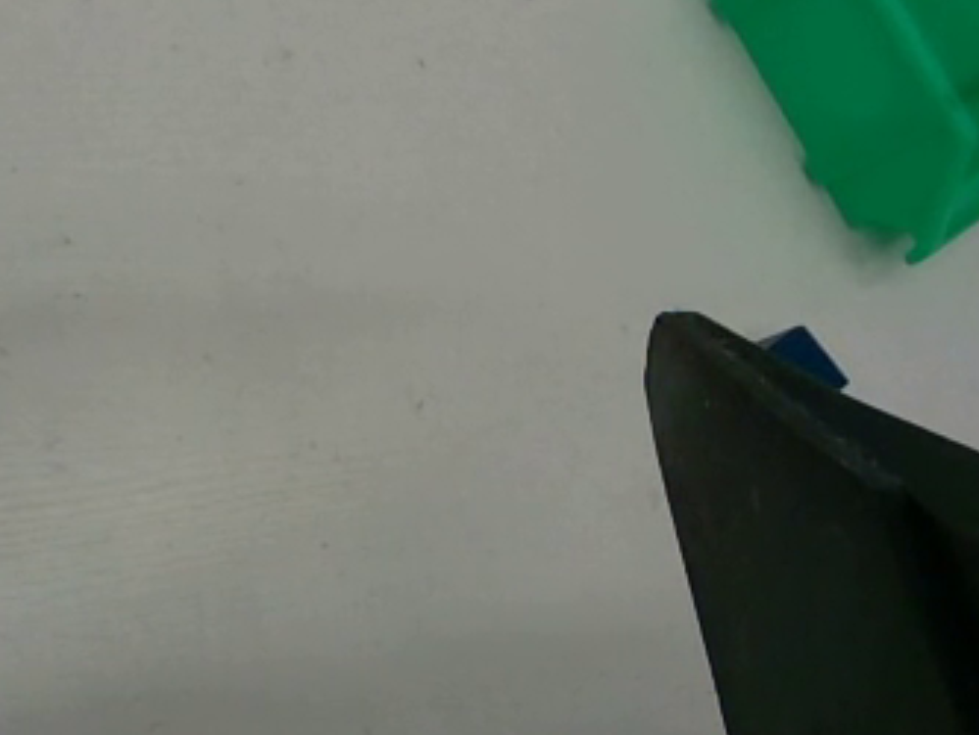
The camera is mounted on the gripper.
How far is the green bin located at (x=918, y=66) from the end effector fingertips?
(1) 0.711 meters (2) 0.257 meters (3) 0.427 meters
3
